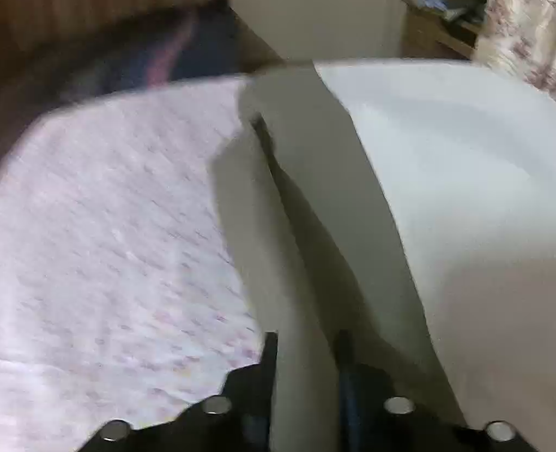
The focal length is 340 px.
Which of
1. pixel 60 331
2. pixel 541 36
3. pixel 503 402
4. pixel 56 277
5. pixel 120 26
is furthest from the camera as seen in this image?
pixel 120 26

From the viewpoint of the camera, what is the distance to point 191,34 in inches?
56.76

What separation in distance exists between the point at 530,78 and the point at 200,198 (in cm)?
61.2

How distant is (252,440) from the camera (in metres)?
0.07

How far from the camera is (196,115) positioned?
1.133ft

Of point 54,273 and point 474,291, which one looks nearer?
point 474,291

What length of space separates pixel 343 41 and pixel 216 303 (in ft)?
8.66

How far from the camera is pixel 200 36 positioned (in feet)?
4.58

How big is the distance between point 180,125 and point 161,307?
0.21m

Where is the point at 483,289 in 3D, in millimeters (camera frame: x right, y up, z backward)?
(119, -35, -168)

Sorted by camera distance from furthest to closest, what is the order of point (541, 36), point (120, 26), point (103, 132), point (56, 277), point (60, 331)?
point (120, 26)
point (541, 36)
point (103, 132)
point (56, 277)
point (60, 331)

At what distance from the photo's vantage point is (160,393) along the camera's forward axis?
0.477 ft

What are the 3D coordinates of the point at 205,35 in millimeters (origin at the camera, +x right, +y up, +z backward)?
(-359, 916, -1401)

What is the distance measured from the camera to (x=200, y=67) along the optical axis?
1092mm

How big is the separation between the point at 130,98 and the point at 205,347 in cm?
36.6

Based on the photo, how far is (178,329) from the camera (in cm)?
17.2

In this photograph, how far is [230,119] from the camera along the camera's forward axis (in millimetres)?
336

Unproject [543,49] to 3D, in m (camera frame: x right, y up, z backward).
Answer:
(0.462, 0.338, -0.401)

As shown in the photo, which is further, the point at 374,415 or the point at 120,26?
the point at 120,26

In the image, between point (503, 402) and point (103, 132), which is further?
point (103, 132)

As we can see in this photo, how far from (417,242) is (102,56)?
1662 millimetres

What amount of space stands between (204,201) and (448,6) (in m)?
1.79

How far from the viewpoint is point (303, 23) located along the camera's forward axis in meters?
2.18
